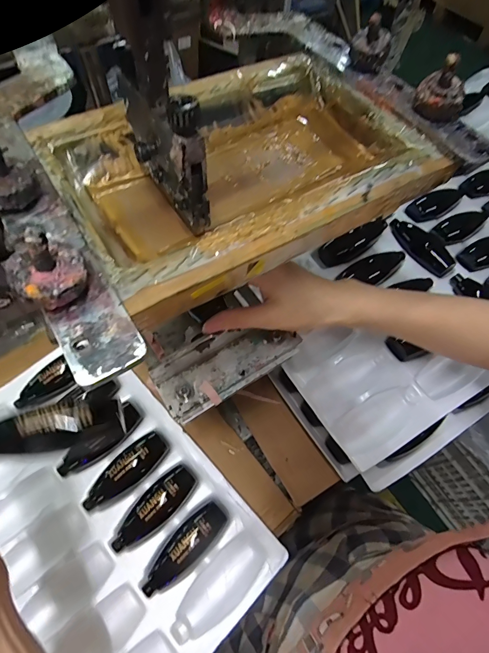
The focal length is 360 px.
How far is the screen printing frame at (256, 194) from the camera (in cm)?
24.4
